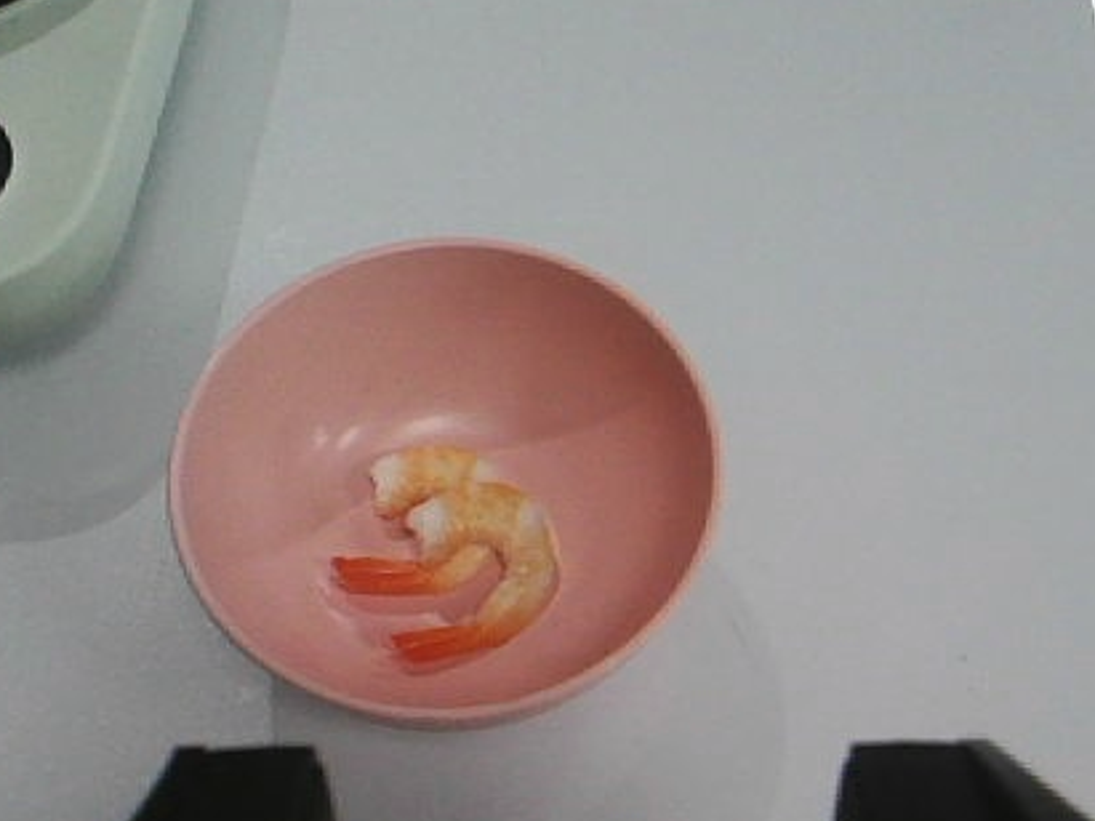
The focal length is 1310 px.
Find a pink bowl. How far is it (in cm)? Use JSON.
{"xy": [504, 353], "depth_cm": 36.9}
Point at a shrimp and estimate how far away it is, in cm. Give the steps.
Position in the image: (494, 518)
Opposite edges: (415, 505), (505, 641)
Size in the image = √((505 − 415)² + (641 − 505)²) = 163 px
Physical size ≈ 4.4 cm
Distance from the camera = focal length × physical size / size in the image = 1310 × 4.4 / 163 = 35.4 cm
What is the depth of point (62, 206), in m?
0.357
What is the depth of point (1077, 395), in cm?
40.6
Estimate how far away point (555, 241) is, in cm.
43.0
